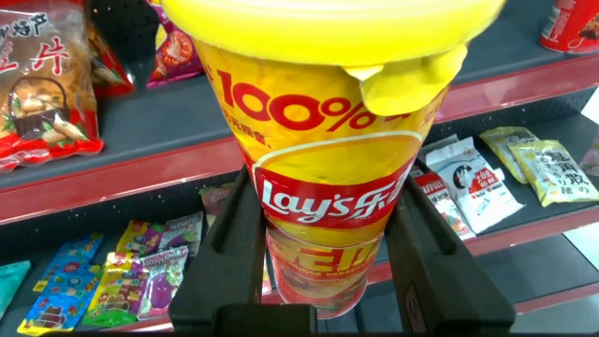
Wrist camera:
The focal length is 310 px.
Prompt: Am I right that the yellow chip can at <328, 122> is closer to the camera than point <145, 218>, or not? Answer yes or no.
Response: Yes.

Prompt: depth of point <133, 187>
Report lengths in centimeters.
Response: 35.4 cm.

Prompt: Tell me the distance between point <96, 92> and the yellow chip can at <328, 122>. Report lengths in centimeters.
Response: 53.1 cm.

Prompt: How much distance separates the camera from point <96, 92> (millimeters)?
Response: 464 mm.

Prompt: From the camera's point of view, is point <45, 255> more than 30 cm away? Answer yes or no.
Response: Yes.

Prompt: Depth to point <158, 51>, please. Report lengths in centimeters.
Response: 45.1 cm.

